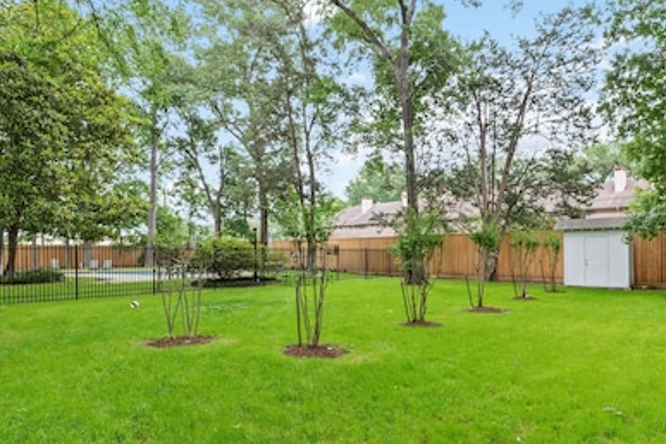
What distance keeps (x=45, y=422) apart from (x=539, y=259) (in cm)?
1441

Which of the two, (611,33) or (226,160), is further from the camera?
(226,160)

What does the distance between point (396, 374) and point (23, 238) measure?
1546 centimetres

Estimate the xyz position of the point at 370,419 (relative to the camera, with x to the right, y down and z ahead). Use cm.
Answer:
(28, 147, 324)

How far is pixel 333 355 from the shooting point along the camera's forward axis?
4.99m

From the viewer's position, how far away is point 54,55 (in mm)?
11955

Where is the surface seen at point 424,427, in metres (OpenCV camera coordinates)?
(0.65, 1.46, 3.08)

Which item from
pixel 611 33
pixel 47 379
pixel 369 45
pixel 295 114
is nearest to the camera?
pixel 47 379

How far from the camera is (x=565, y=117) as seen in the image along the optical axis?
46.5ft

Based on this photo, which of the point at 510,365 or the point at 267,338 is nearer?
the point at 510,365

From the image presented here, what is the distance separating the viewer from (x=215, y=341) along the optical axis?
225 inches

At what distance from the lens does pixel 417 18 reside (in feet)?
47.1

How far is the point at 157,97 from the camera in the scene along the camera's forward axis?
11527 millimetres

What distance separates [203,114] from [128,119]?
6.70 meters

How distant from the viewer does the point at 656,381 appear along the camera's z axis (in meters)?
3.99

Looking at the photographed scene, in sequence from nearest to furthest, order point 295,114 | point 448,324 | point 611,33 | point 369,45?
1. point 448,324
2. point 611,33
3. point 369,45
4. point 295,114

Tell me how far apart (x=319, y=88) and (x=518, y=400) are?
48.0ft

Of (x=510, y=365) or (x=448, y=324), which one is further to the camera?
(x=448, y=324)

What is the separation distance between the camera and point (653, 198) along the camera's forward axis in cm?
1218

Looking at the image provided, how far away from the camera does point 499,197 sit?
48.0ft

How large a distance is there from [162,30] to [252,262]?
6675 mm

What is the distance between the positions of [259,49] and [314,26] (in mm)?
2657

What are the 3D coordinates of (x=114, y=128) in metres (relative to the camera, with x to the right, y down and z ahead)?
(-7.10, -2.99, 14.94)
